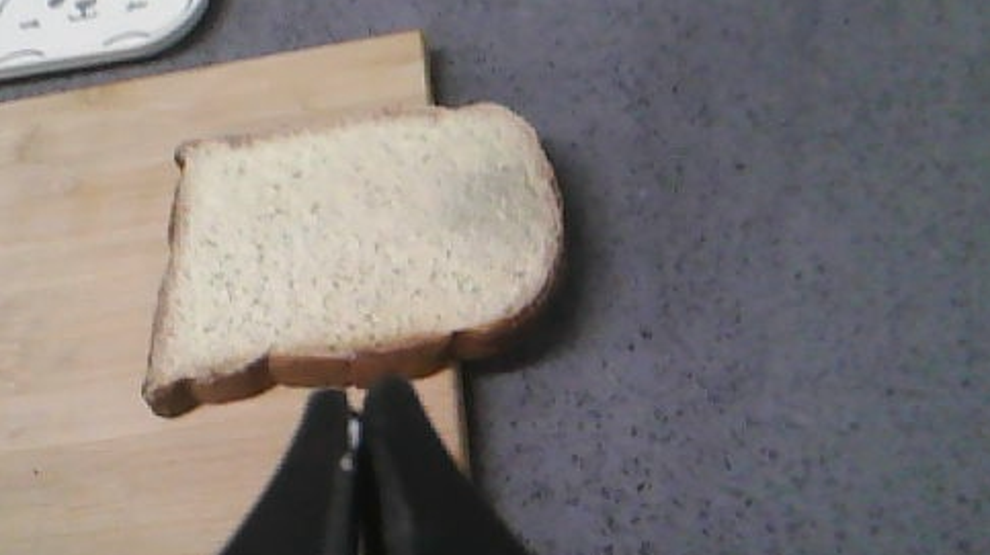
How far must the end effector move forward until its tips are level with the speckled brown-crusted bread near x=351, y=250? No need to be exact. approx. 0.21 metres
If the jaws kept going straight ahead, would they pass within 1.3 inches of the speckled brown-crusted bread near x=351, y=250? nope
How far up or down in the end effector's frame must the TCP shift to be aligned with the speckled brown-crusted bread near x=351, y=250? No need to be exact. 0.07 metres down
